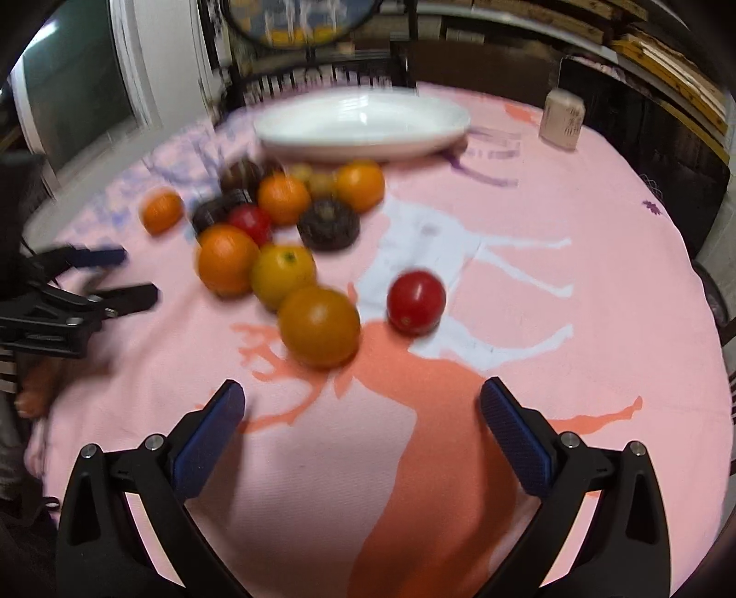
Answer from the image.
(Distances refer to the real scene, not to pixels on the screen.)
The distance separating the spot at 287,244 and the spot at 412,257 is roughly 3 inches.
Measured point to point, the spot at 479,449 and the spot at 462,301 are 3 inches apart.
In the comparison between the spot at 479,449 and the spot at 287,244, the closer to the camera is the spot at 479,449.
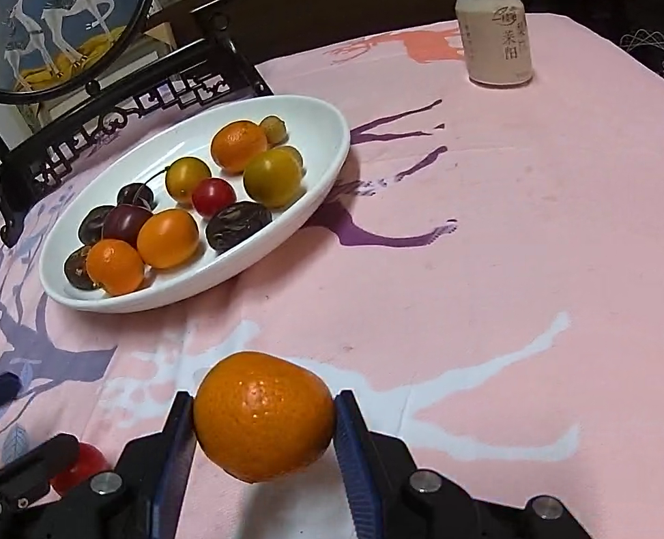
The distance separating the spot at 607,183 and the spot at 500,174 is roughly 3 inches.
Measured point to point, the spot at 299,326 and the spot at 263,494 are 3 inches apart.
In the comparison between the spot at 500,174 and the spot at 299,326, the closer to the camera is the spot at 299,326.
